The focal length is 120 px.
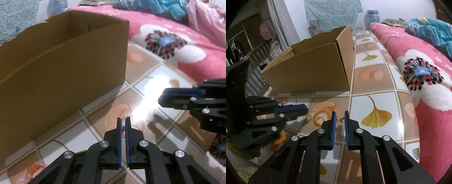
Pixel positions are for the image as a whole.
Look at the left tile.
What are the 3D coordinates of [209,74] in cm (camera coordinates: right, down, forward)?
(22.9, -4.4, 20.0)

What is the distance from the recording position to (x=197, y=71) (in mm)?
221

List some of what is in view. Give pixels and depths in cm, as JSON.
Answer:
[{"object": "cardboard box", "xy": [50, 73], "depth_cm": 10.0}]

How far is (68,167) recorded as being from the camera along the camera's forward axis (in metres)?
0.055

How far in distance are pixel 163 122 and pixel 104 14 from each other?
188mm

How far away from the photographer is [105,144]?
7.6cm

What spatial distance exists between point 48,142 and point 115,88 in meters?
0.141

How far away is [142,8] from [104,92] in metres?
0.585

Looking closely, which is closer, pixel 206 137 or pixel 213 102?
pixel 213 102

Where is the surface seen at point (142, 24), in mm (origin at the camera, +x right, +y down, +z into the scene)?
(98, -232, 334)

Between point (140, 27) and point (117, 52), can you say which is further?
point (140, 27)

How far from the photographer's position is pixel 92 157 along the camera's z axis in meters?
0.065

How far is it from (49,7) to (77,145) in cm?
211.7

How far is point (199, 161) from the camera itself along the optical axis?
0.359 ft

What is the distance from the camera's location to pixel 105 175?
4.51 inches

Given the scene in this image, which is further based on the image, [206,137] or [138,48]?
[138,48]

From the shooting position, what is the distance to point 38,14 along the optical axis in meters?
1.254

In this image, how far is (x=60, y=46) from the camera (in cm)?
9.0
